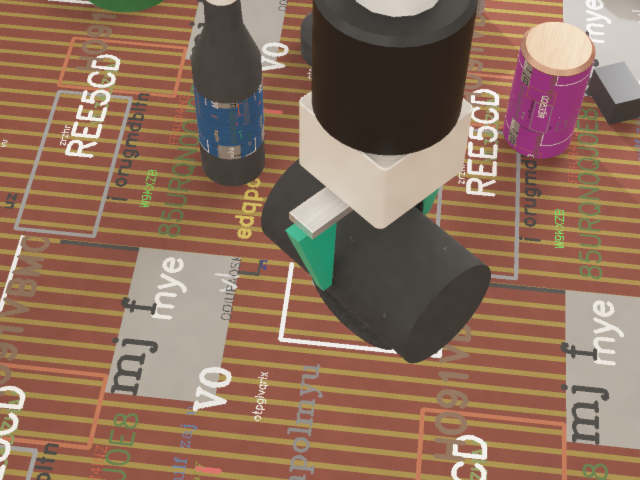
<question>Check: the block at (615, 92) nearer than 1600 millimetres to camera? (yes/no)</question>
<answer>Yes.</answer>
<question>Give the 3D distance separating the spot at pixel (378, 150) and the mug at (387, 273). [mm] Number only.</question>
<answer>94</answer>
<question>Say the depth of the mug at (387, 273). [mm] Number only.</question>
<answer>609</answer>
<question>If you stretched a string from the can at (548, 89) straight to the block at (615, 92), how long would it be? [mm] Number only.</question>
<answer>123</answer>
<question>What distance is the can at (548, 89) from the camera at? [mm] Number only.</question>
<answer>1062</answer>
